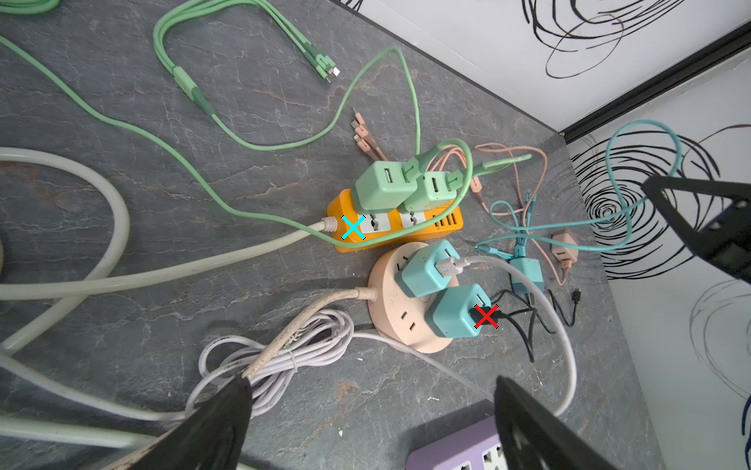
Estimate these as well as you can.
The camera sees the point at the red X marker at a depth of 8 in.
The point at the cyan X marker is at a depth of 9 in.
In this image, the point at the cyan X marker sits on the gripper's left.
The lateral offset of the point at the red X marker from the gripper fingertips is 4 in right.
